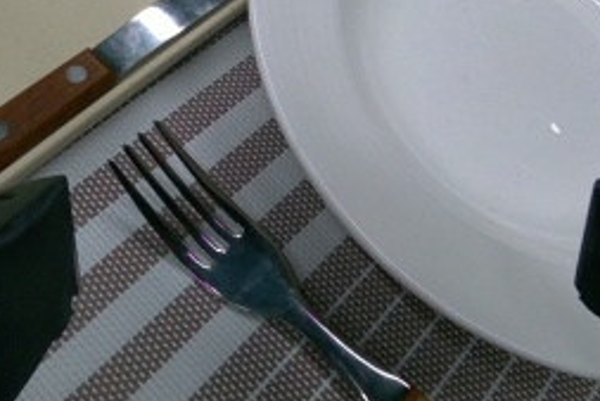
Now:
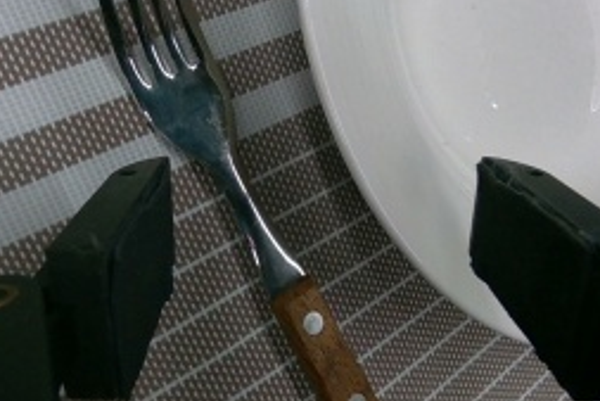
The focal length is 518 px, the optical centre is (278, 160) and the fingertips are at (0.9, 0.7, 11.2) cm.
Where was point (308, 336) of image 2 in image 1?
out of view
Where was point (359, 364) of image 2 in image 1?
out of view
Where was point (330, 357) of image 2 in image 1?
out of view
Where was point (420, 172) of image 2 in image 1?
[468, 249]
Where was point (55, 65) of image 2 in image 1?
[129, 280]
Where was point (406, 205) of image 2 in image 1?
[467, 294]
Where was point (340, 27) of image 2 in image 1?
[344, 160]
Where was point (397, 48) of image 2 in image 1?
[407, 145]
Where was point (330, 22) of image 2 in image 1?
[334, 160]
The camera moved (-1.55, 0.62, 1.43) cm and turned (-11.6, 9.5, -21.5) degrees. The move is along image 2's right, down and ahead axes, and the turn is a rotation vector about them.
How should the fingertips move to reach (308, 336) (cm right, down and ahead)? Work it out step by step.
Match in image 1: out of view, so can't triangulate
Depth by eye ≈ 13.6 cm
Right of the camera = (x - centre x) · depth / focal length = (308 - 278) · 13.6 / 518 = 0.8 cm
Down from the camera = (y - centre y) · depth / focal length = (336 - 160) · 13.6 / 518 = 4.6 cm
Offset = (right, down, depth) - fingertips = (0.8, 4.6, 13.6) - (0.9, 0.7, 11.2) = (-0.1, 3.9, 2.4) cm
Would the fingertips close on that exact spot? no
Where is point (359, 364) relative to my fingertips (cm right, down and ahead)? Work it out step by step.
Match in image 1: out of view, so can't triangulate
Depth by eye ≈ 14.4 cm
Right of the camera = (x - centre x) · depth / focal length = (359 - 278) · 14.4 / 518 = 2.3 cm
Down from the camera = (y - centre y) · depth / focal length = (364 - 160) · 14.4 / 518 = 5.7 cm
Offset = (right, down, depth) - fingertips = (2.3, 5.7, 14.4) - (0.9, 0.7, 11.2) = (1.4, 5.0, 3.2) cm
Would the fingertips close on that exact spot? no
